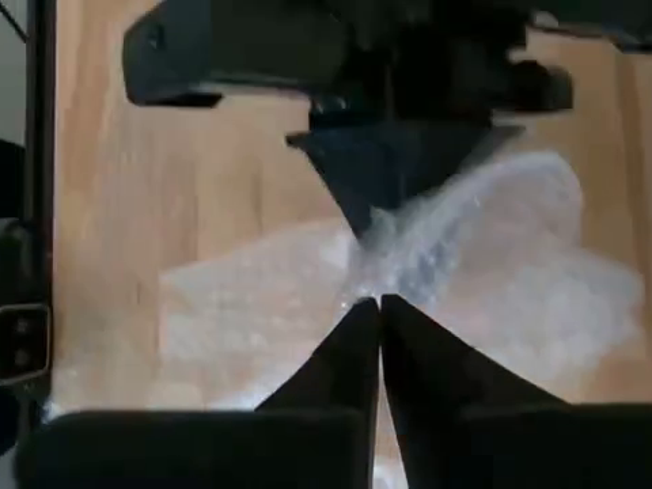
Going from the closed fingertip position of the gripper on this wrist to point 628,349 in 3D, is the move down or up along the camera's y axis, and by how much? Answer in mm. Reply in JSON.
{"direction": "down", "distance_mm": 53}

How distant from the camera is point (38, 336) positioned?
27.2 centimetres

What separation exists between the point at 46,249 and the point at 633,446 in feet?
1.07

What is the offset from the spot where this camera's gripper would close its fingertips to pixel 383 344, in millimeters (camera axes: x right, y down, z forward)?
(-3, 1, -20)

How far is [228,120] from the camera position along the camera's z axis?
30.3 centimetres

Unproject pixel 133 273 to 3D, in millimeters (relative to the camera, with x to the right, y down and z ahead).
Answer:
(-123, 19, 286)

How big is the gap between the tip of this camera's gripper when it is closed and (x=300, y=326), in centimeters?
18.2

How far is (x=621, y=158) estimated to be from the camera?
0.31m

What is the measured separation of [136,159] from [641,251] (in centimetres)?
35.5

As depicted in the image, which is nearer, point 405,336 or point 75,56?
point 405,336

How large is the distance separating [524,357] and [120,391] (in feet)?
0.86

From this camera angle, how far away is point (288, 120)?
0.30 metres

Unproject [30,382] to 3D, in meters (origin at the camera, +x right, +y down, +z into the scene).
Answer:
(-0.181, 0.085, 0.273)

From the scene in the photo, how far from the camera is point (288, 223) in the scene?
0.964 feet

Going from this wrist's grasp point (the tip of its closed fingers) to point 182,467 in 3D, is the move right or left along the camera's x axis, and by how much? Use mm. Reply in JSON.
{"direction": "left", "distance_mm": 26}

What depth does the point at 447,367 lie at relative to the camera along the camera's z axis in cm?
6.9

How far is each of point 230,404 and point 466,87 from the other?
0.751 feet

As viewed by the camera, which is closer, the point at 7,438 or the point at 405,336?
the point at 405,336

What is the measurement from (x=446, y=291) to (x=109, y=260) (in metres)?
0.22

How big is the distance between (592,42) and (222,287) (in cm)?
32.0

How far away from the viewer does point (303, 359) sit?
28.2cm

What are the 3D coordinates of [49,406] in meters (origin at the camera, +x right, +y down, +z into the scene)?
(-0.170, 0.100, 0.274)

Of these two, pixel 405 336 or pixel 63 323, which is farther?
pixel 63 323

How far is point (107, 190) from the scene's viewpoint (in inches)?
11.55

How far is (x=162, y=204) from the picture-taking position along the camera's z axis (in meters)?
0.29
